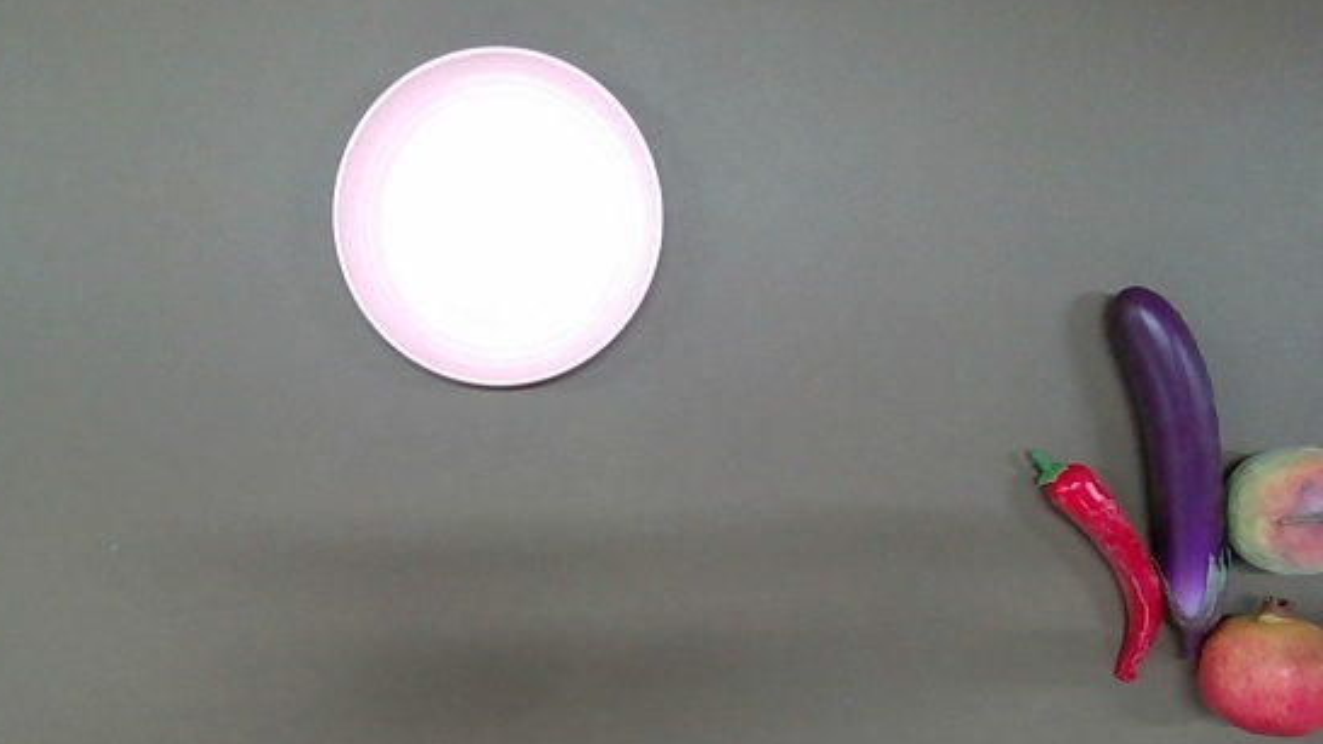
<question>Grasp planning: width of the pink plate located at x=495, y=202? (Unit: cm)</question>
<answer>19.5 cm</answer>
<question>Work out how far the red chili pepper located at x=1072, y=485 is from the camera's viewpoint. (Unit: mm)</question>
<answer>592 mm</answer>
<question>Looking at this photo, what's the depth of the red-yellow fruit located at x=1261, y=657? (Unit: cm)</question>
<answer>57.3 cm</answer>
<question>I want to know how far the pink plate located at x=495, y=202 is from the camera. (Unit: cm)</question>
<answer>57.5 cm</answer>
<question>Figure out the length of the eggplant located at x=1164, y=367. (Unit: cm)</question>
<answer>22.3 cm</answer>
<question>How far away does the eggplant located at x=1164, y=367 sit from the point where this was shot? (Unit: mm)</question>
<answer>566 mm</answer>
